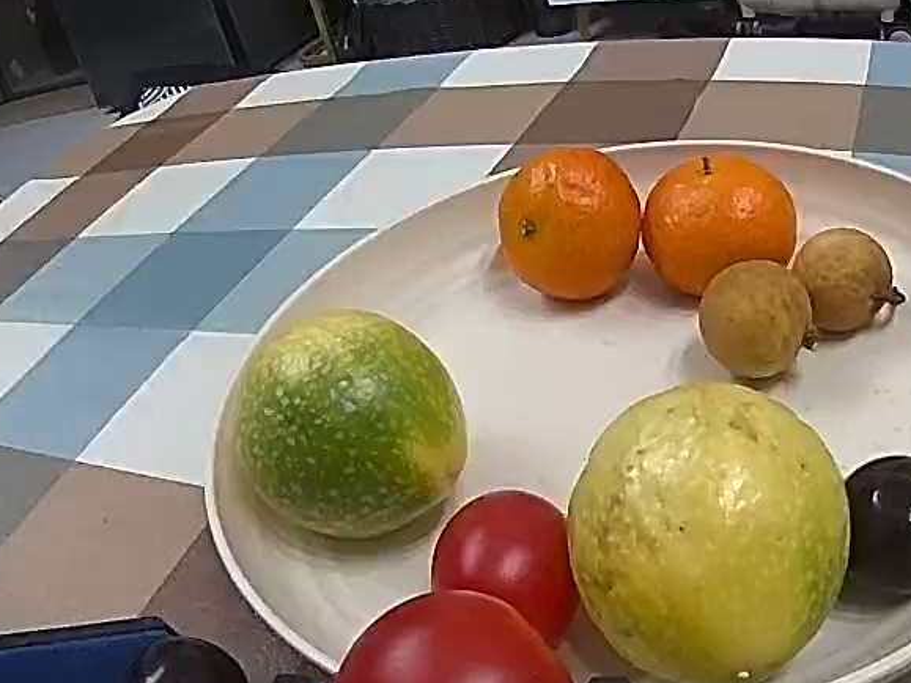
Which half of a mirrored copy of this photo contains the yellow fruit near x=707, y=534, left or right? left
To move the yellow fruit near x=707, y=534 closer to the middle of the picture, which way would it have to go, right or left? left
